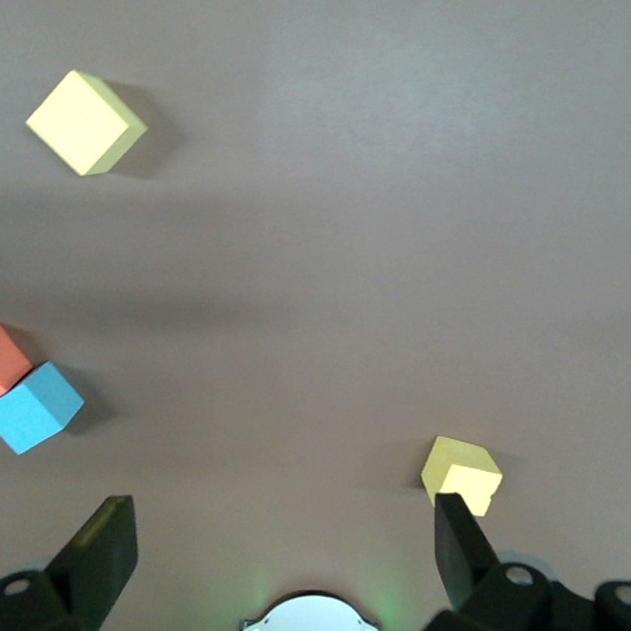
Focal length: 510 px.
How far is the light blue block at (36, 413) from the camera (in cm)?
50.2
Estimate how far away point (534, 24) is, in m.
0.466
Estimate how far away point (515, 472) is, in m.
0.628
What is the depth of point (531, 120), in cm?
49.4
